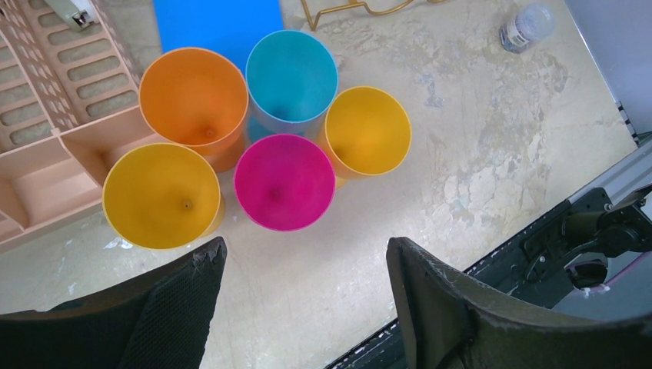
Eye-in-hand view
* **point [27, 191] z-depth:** 14 in
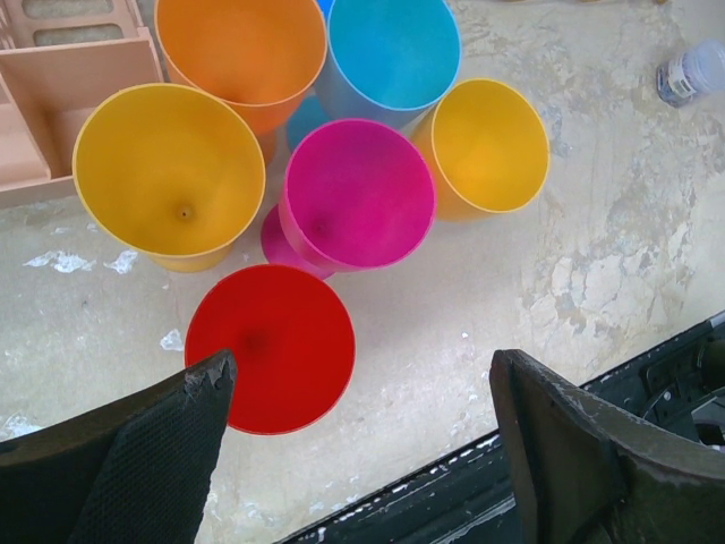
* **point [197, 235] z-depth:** 13 in
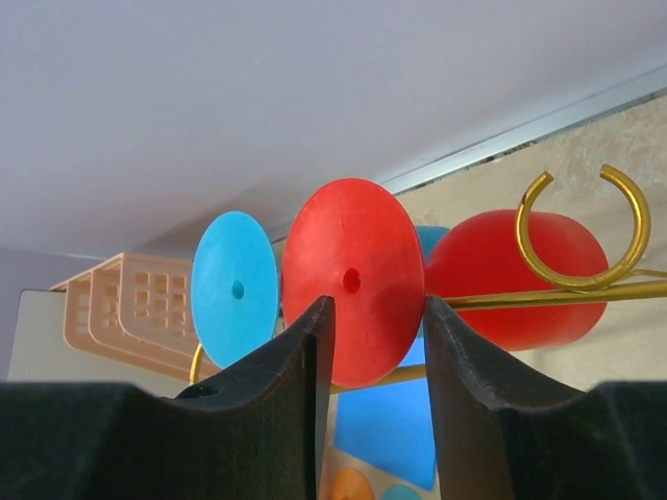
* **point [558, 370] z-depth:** 17 in
